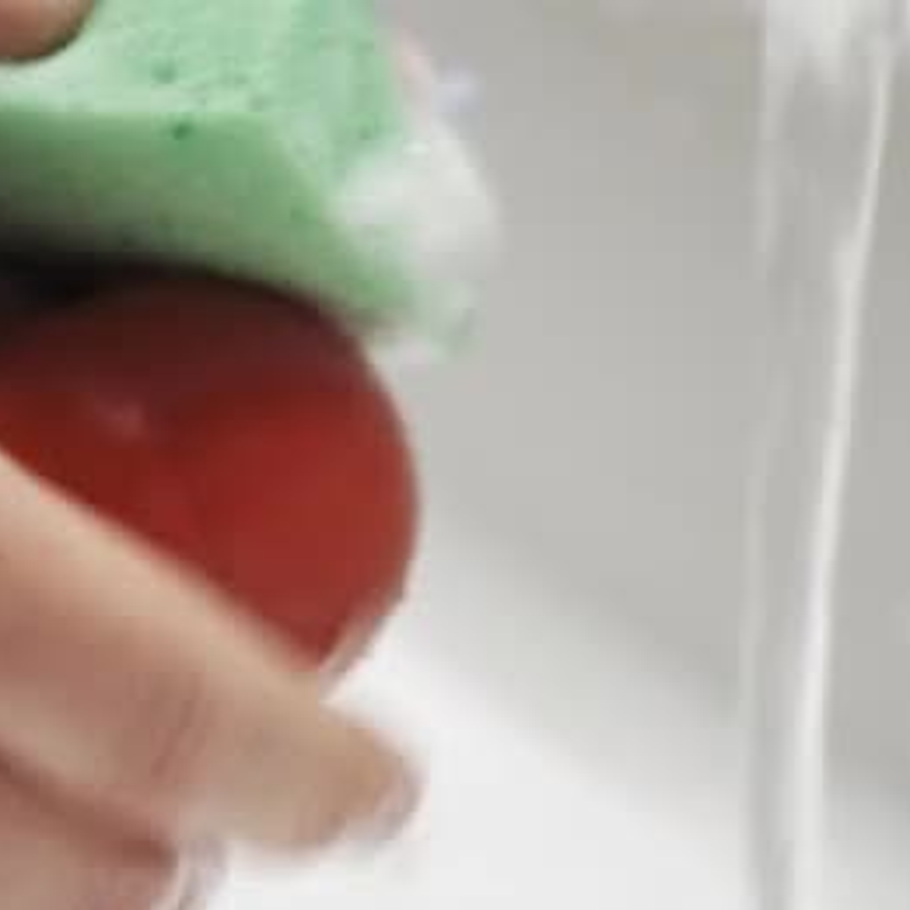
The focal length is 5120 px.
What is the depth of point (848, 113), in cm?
66.0
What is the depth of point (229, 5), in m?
0.53
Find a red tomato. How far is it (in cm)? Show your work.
Position in the image: (215, 442)
Opposite edges: (12, 334), (411, 551)
Size in pixels = √((411 − 12)² + (551 − 334)²) = 454 px
Actual size ≈ 4.7 cm
Distance = focal length × actual size / size in pixels = 5120 × 4.7 / 454 = 53.0 cm
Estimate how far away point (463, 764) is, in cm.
80.0
